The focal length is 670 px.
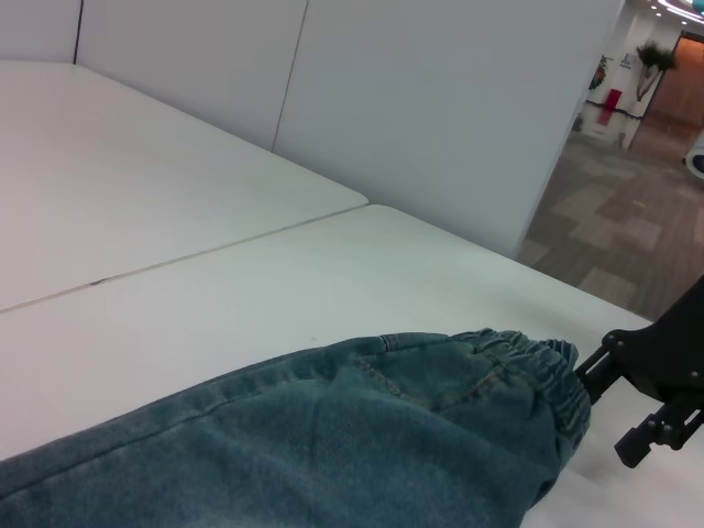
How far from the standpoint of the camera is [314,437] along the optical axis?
1.282 ft

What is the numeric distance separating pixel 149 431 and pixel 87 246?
0.244 meters

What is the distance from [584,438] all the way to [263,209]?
412 millimetres

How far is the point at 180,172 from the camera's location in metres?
0.782

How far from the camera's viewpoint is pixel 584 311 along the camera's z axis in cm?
73.2

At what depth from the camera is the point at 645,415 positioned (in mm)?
552

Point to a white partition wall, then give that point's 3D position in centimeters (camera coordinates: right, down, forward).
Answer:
[440,100], at (12.1, -21.3, 85.5)

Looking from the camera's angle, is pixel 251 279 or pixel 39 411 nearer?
pixel 39 411

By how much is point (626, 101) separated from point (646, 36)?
46.7 cm

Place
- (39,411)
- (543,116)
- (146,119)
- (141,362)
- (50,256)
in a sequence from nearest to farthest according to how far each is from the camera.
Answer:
1. (39,411)
2. (141,362)
3. (50,256)
4. (543,116)
5. (146,119)

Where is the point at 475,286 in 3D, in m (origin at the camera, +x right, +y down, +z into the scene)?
(0.139, 0.020, 0.712)

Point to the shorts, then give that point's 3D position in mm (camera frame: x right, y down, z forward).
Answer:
[329,439], at (-9, 101, 393)

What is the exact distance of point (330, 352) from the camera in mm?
463

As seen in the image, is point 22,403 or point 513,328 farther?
point 513,328

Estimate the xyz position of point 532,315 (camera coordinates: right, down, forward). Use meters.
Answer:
(0.190, 0.048, 0.682)

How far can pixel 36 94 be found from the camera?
0.900m

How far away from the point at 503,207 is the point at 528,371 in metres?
0.436

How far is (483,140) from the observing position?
841 millimetres

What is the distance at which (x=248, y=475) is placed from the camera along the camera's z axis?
0.350m
